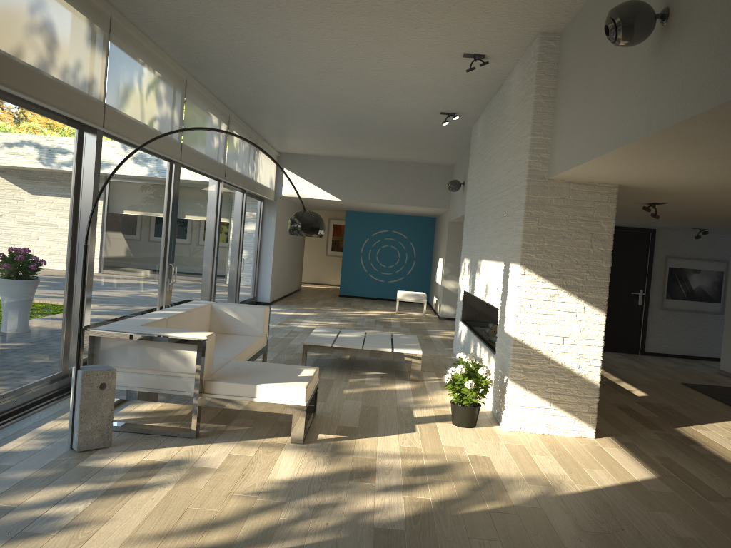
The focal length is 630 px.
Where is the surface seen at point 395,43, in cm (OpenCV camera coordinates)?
(26, -187, 533)

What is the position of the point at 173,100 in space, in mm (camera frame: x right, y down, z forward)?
(-1976, -1694, 6502)

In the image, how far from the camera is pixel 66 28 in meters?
4.33

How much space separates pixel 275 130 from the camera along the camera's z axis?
32.9 ft

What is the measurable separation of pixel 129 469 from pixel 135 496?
0.39m

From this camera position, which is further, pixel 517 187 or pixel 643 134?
pixel 517 187

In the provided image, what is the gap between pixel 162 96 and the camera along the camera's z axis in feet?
20.3

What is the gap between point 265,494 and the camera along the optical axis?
3300 millimetres

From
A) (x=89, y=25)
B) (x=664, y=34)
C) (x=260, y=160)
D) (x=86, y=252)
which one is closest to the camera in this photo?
(x=664, y=34)

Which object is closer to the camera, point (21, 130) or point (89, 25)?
point (21, 130)

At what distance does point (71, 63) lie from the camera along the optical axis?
4445 mm

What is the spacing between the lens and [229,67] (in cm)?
650

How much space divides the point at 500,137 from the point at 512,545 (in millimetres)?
4178

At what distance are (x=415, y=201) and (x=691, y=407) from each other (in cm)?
715

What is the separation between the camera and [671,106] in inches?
108

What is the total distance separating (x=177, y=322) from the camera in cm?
518

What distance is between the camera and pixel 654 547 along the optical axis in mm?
3039

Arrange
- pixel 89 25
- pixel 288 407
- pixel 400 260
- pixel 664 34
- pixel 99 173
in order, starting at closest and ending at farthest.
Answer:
pixel 664 34
pixel 288 407
pixel 89 25
pixel 99 173
pixel 400 260

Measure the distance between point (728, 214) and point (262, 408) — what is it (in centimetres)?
515

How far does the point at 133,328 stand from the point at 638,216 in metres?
5.98

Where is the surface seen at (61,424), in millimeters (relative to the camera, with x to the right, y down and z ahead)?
(-2003, 1045, 4174)

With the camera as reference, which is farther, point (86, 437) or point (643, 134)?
point (86, 437)

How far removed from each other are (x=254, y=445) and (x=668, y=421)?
3.75 m
